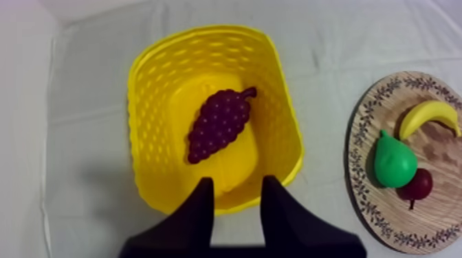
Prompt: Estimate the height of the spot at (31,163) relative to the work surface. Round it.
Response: It's 3cm up.

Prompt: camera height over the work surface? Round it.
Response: It's 39cm up.

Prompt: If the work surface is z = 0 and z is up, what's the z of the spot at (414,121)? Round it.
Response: It's 4cm up.

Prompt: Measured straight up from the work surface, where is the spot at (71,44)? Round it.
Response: It's 0cm up.

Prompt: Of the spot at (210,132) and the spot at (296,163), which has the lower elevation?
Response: The spot at (210,132) is lower.

